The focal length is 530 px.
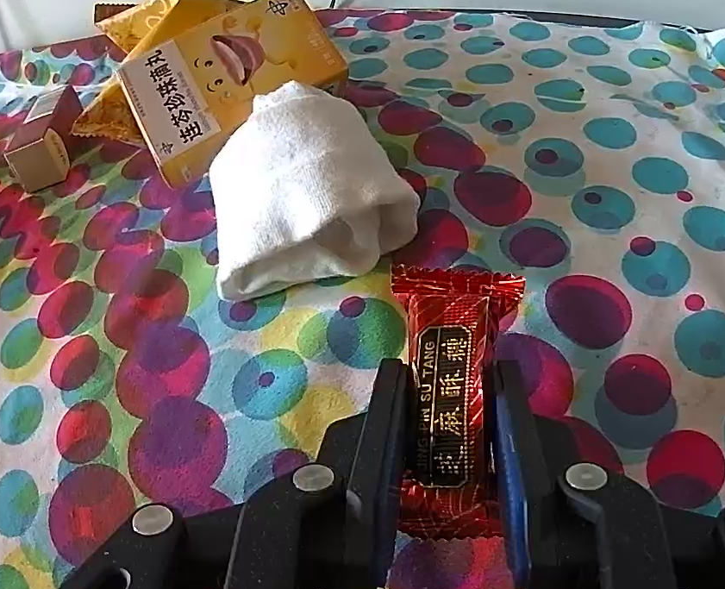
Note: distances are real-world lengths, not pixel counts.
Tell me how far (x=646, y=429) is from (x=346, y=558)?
0.098 m

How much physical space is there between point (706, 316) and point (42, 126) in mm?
317

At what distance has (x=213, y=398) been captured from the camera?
0.160m

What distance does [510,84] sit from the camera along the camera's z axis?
24.3 centimetres

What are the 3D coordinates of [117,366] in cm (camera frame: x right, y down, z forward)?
(-8.7, 2.6, 17.3)

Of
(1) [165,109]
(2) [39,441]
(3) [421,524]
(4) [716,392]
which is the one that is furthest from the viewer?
(1) [165,109]

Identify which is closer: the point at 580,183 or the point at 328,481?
the point at 328,481

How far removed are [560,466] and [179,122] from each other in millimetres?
175

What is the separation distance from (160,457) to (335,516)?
90mm

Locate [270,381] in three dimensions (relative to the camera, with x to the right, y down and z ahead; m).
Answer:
(-0.028, 0.027, 0.160)

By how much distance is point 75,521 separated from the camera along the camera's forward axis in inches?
5.46

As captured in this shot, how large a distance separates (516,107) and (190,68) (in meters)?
0.147

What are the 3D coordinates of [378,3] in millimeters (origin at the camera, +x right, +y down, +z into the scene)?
(5, -200, 331)

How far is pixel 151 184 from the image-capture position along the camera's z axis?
0.237 meters

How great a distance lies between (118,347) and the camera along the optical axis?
178mm

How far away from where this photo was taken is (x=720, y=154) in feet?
0.622

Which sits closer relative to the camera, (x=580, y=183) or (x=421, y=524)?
(x=421, y=524)

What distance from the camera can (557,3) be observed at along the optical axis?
0.296m

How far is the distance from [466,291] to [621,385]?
0.057m

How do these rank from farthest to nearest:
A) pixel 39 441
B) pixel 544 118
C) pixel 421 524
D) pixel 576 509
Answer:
pixel 544 118
pixel 39 441
pixel 421 524
pixel 576 509

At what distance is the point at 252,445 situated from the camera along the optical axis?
0.148 meters

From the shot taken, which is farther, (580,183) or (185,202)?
(185,202)

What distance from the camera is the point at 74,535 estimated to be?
0.135 metres
